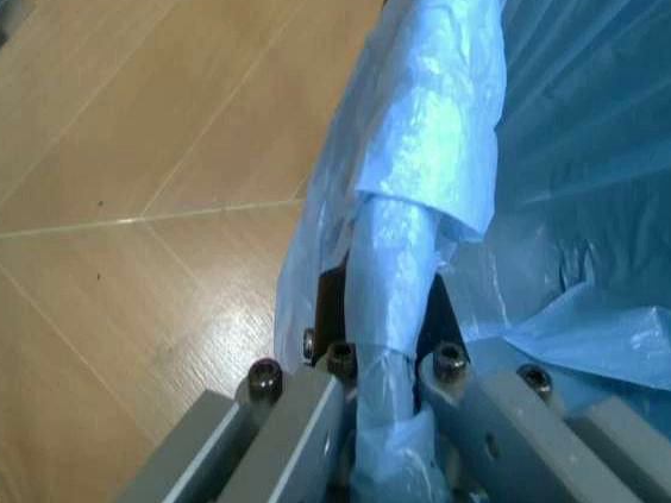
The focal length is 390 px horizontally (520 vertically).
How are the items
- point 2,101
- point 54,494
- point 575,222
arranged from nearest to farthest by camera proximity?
1. point 575,222
2. point 54,494
3. point 2,101

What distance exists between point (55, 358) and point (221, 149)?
0.281m

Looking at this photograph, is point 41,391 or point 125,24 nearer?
point 41,391

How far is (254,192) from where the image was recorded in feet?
1.726

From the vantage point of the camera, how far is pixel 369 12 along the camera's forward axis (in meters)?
0.594

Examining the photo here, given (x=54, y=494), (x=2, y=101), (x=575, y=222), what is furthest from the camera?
(x=2, y=101)

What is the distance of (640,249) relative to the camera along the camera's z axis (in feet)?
0.696

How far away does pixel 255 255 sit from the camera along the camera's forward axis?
0.510 metres

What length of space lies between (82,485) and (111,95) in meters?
0.375

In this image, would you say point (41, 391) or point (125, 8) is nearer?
point (41, 391)

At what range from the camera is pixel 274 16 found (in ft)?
1.902

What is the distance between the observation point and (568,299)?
0.236 meters

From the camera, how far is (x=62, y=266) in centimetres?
48.8

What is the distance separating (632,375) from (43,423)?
22.46 inches

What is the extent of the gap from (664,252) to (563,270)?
0.167ft

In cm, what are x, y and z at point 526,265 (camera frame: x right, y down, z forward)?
(12.5, 0.7, 24.7)

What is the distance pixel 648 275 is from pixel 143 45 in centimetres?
60.9

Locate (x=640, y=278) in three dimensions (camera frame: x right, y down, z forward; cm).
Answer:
(17.4, 1.2, 21.4)

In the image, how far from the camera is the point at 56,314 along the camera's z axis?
1.563 ft

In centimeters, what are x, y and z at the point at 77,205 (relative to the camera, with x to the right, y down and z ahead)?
(-33.3, -4.5, 50.3)

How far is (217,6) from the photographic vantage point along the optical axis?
1.884ft

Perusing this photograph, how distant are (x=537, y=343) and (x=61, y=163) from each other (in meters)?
0.574

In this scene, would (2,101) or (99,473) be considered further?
(2,101)
